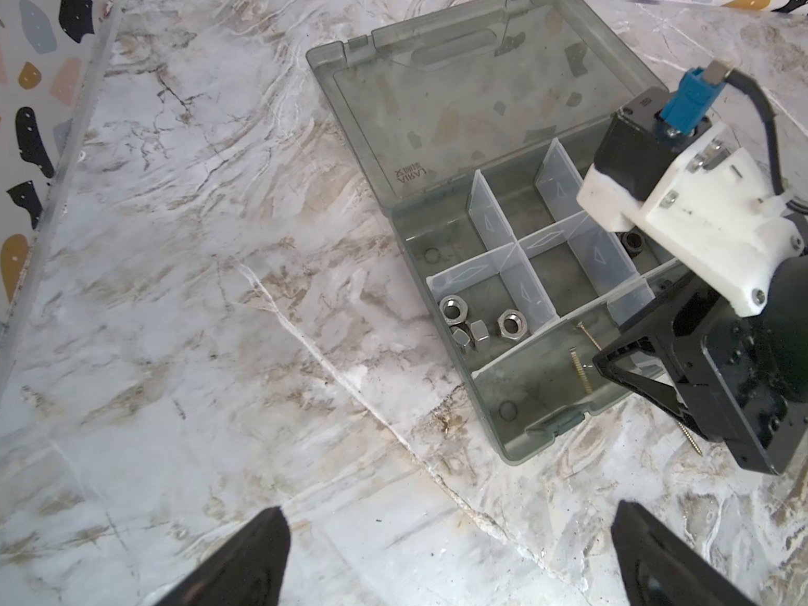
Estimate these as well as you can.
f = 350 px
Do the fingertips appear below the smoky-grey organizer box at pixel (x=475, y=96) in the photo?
Yes.
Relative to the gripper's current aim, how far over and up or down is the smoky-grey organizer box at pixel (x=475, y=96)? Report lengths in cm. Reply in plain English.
Just 2.8 cm right and 12.6 cm up.
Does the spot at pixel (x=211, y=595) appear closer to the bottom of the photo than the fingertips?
Yes.
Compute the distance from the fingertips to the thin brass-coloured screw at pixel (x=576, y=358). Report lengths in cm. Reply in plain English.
The fingertips are 23.5 cm from the thin brass-coloured screw at pixel (x=576, y=358).
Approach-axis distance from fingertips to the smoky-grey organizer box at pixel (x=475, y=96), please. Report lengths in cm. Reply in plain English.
Looks like 36.1 cm.
